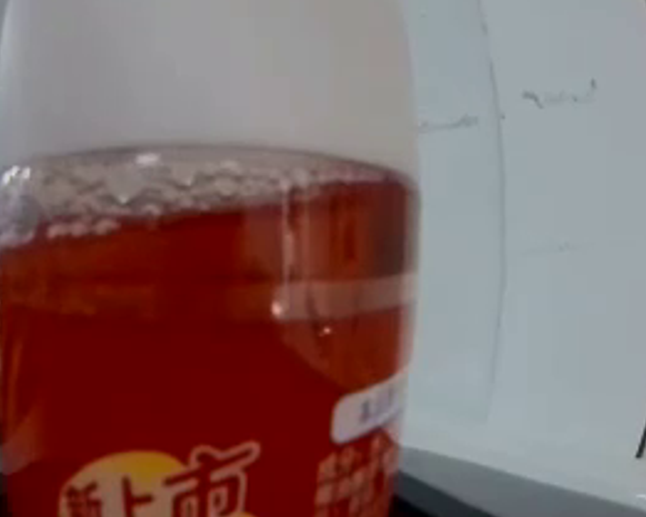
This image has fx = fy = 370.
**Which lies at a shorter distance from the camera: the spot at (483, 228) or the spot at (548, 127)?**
spot at (548, 127)

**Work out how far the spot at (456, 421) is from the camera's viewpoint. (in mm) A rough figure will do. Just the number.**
252

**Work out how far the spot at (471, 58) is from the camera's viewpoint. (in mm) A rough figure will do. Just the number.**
215

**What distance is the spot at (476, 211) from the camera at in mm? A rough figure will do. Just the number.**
231

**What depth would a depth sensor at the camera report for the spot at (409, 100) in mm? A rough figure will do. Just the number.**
247

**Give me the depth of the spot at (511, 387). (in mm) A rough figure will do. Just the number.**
229

